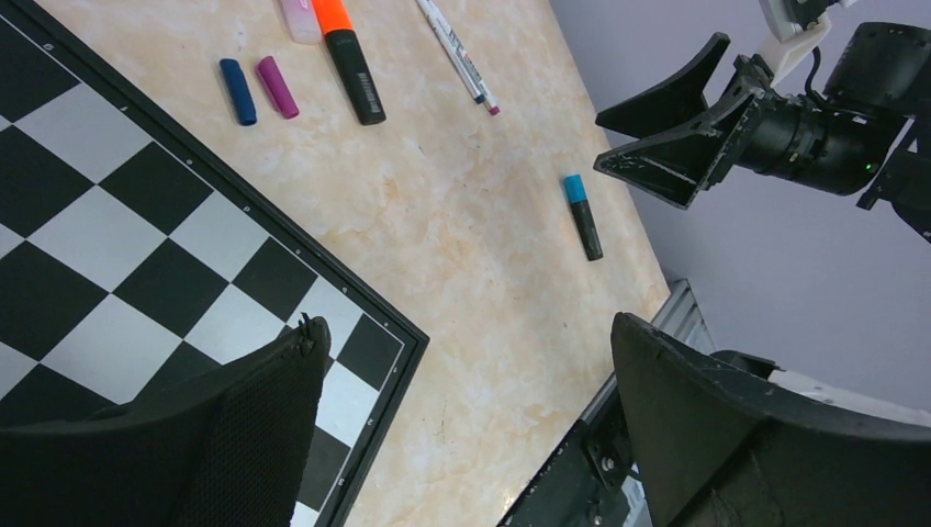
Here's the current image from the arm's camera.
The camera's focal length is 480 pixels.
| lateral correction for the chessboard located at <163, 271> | 5.8 in left |
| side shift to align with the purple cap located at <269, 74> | 5.5 in left |
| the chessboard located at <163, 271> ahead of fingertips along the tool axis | 2.3 in |
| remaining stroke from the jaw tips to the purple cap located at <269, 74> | 8.8 in |
